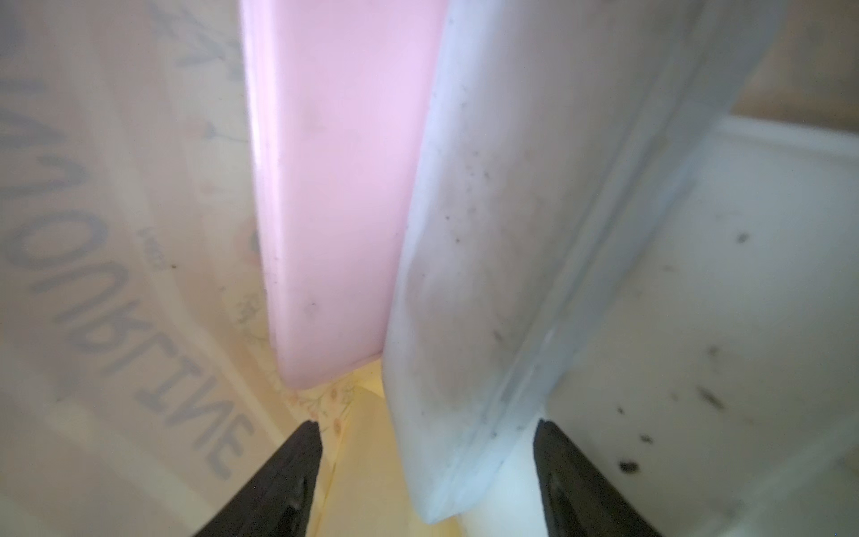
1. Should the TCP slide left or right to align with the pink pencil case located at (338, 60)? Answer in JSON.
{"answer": "left"}
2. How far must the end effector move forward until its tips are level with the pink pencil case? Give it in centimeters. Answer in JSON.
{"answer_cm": 4.5}
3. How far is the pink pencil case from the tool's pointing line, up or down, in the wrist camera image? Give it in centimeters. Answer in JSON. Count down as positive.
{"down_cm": -9.9}
